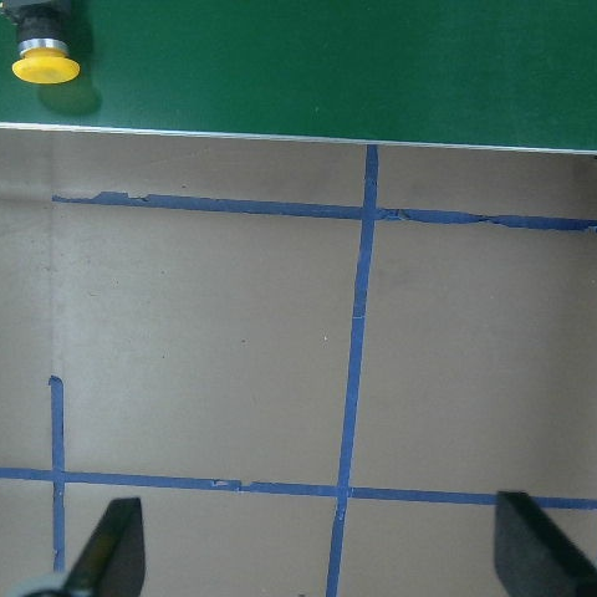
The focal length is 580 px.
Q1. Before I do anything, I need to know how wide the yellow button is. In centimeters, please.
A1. 2.2 centimetres

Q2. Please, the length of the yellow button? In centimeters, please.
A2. 3.8 centimetres

